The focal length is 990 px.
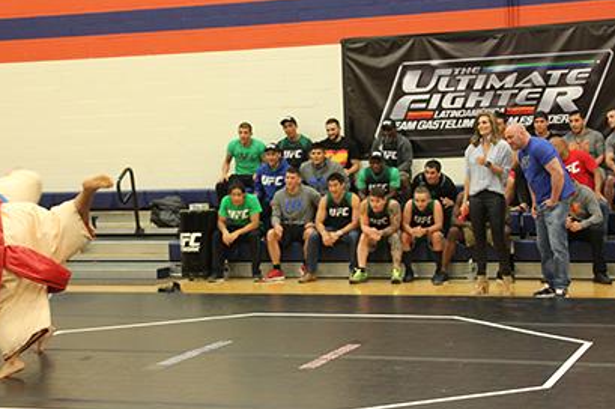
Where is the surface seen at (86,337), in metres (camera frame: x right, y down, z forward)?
(-1.52, 0.92, 6.81)

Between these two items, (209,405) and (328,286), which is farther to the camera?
(328,286)

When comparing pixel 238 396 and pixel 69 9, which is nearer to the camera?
pixel 238 396

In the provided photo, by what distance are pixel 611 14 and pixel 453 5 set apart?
171cm

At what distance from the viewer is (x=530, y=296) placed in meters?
8.15

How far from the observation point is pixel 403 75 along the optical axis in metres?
11.3

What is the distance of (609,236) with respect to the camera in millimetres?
9839

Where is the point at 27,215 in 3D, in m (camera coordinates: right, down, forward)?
(-1.67, 0.07, 5.88)

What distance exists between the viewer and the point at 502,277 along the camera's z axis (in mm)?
8744

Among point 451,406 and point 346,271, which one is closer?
point 451,406

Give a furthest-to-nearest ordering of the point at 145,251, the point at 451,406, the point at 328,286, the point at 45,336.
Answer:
1. the point at 145,251
2. the point at 328,286
3. the point at 45,336
4. the point at 451,406

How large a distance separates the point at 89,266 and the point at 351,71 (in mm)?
3716

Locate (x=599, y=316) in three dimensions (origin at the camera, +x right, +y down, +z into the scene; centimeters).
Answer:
(206, 79, 701)

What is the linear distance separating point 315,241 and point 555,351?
177 inches

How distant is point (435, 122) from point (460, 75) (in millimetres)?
598

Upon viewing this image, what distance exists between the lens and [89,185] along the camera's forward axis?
569cm

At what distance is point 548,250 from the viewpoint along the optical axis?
8.27 meters

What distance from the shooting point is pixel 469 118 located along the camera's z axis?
11145mm

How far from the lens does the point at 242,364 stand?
573 cm

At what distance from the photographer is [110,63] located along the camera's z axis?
1221cm

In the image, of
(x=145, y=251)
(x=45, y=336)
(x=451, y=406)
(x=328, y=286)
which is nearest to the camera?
(x=451, y=406)

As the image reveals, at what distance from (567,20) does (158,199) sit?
5.08 meters

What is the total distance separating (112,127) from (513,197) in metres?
5.09
